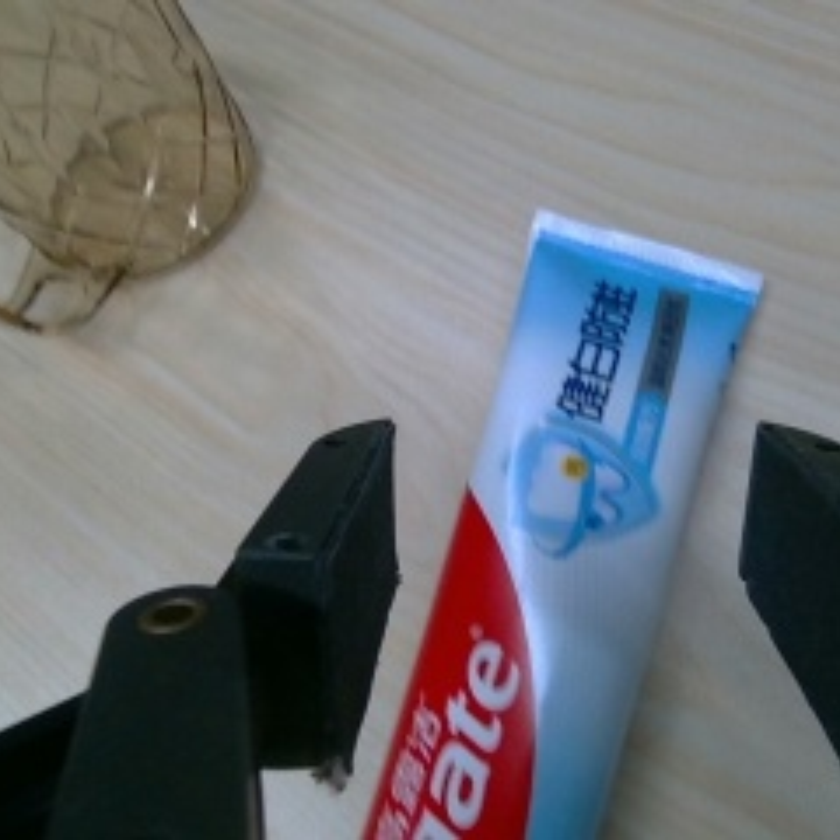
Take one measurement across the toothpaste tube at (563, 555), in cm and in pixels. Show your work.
True span ≈ 4.4 cm
Edge pixels: (457, 525), (666, 584)
Apparent span = √((666 − 457)² + (584 − 525)²) = 217 px
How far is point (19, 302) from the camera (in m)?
0.228
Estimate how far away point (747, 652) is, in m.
0.161
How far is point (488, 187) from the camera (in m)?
0.218
